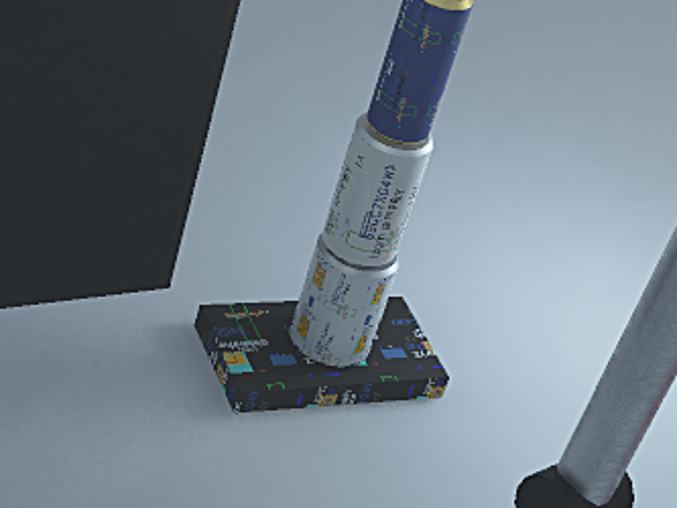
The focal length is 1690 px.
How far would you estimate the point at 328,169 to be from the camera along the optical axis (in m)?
1.803

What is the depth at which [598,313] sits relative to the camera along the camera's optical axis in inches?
67.72

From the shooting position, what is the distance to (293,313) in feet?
5.087

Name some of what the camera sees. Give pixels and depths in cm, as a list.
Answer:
- can [340,307]: 146.0 cm
- box [297,381]: 147.7 cm

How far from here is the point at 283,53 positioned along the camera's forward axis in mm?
1971

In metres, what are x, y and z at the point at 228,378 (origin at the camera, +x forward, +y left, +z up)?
(1.470, 0.094, -0.108)

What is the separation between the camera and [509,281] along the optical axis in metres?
1.725

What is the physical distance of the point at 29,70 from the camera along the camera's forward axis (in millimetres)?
1151

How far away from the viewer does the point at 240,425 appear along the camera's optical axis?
4.768 feet

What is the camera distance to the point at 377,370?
4.972 feet
